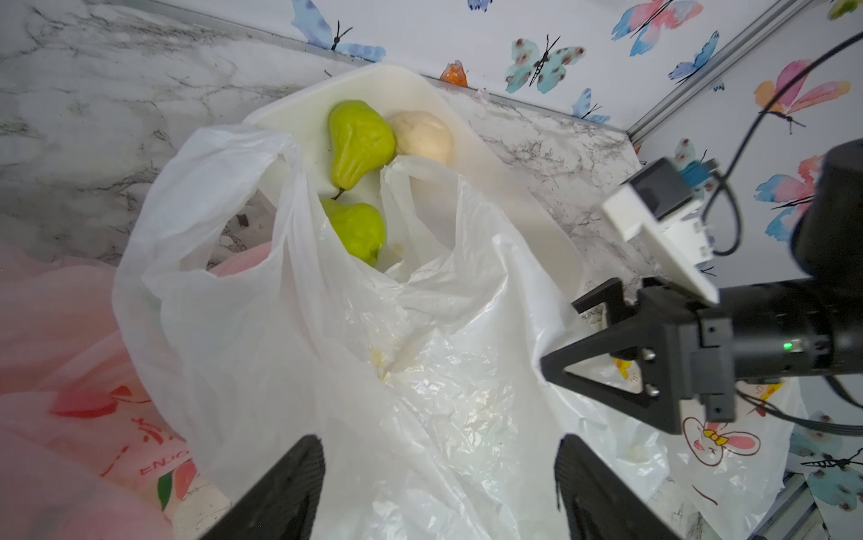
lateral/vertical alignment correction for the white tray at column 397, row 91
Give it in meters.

Left 0.047 meters, up 0.109 meters

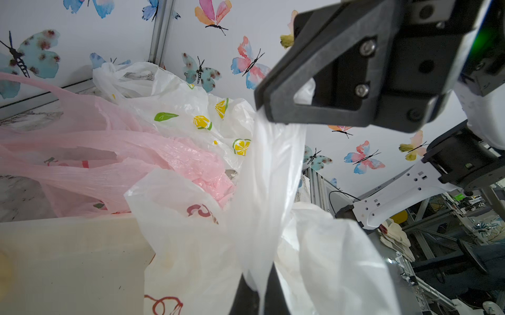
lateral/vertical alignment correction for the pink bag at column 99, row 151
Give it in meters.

Left 0.187 meters, up 0.001 meters

